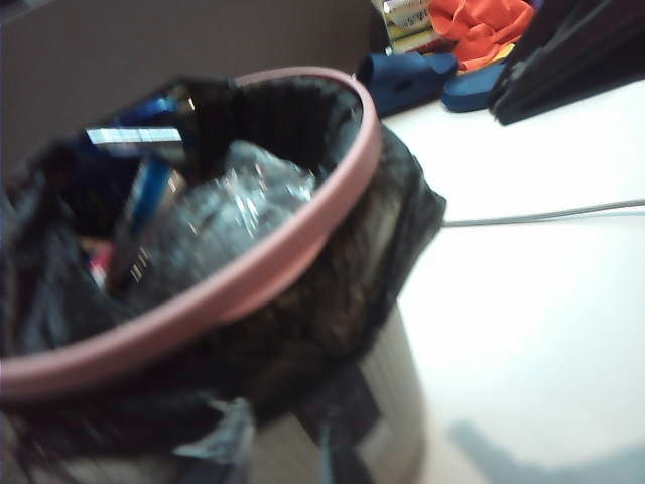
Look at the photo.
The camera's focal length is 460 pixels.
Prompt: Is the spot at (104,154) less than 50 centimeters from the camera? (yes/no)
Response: Yes.

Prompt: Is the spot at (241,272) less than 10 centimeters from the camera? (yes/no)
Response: No.

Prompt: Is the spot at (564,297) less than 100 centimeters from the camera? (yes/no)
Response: Yes.

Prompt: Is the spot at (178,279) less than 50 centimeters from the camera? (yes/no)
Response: Yes.

